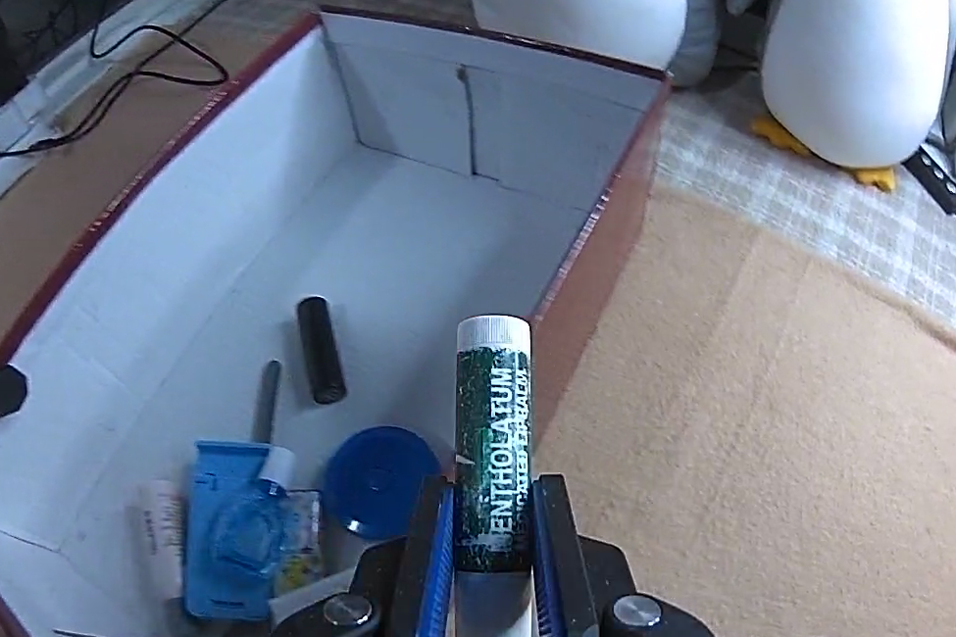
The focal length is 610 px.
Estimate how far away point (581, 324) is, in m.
0.242
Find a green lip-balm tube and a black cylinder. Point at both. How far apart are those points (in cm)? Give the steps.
Green lip-balm tube: pixel (490, 344), depth ≈ 12.5 cm
Black cylinder: pixel (327, 384), depth ≈ 26.6 cm
Difference in the image plane ≈ 7.6 cm
Depth difference = 26.6 - 12.5 = 14.1 cm
Total distance = √(difference in the image plane² + depth difference²) = √(7.6² + 14.1²) = 16.0 cm
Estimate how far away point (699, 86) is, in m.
0.388
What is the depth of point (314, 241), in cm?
32.4
